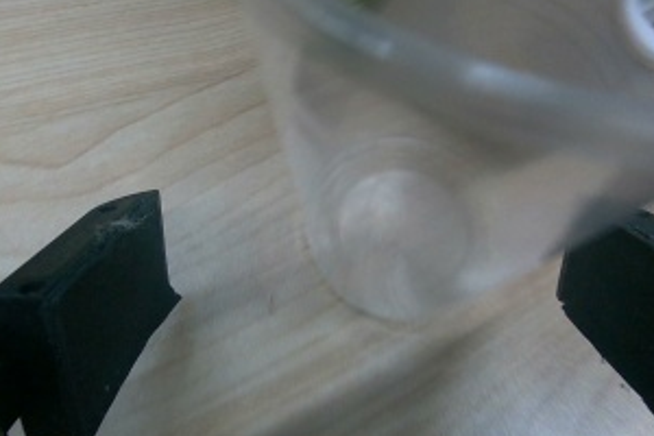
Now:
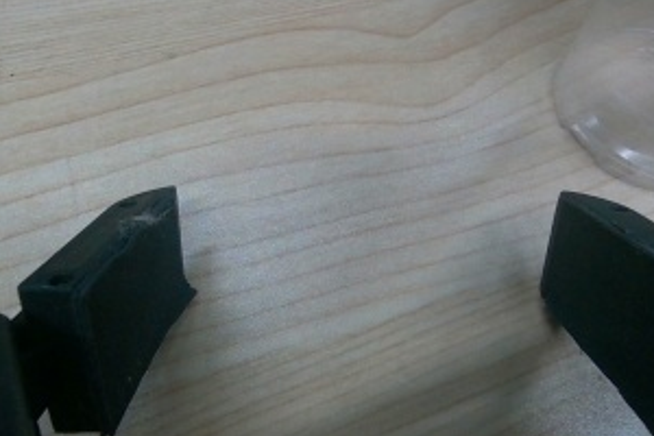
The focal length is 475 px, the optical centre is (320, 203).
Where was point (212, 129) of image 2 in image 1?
out of view
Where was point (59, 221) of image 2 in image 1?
out of view
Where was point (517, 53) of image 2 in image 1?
[179, 178]
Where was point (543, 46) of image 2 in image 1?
[210, 169]
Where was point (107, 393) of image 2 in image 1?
on the gripper
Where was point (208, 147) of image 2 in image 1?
out of view
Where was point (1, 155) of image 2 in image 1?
out of view
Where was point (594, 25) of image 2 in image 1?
[269, 139]
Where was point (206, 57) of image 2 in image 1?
out of view
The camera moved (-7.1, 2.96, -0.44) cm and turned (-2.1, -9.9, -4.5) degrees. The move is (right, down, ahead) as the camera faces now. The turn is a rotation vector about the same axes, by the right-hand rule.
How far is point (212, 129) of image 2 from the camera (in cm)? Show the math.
Match in image 1: out of view, so can't triangulate
Depth ≈ 12.5 cm
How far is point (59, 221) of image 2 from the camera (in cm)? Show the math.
Match in image 1: out of view, so can't triangulate
Depth ≈ 11.3 cm
